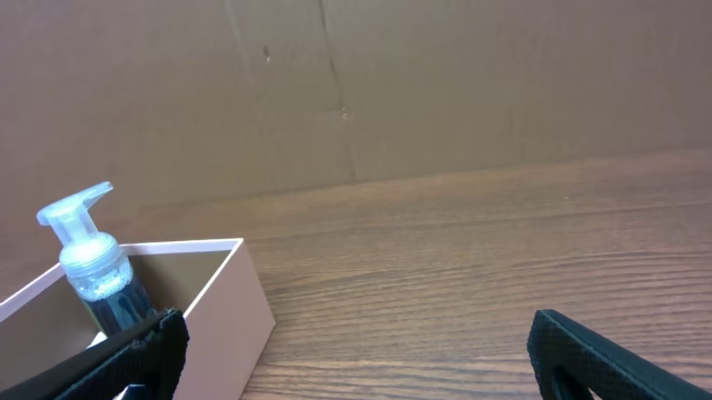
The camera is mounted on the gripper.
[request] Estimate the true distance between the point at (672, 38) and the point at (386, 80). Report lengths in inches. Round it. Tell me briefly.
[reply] distance from the point at (672, 38) to the point at (386, 80) is roughly 15 inches
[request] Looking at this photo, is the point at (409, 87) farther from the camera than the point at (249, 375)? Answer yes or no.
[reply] Yes.
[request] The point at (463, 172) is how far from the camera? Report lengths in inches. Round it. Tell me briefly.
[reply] The distance from the camera to the point at (463, 172) is 24 inches.
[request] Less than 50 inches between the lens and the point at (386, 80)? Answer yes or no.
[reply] Yes.
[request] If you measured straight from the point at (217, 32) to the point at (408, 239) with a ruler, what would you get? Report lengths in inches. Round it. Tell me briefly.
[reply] The distance of the point at (217, 32) from the point at (408, 239) is about 17 inches.
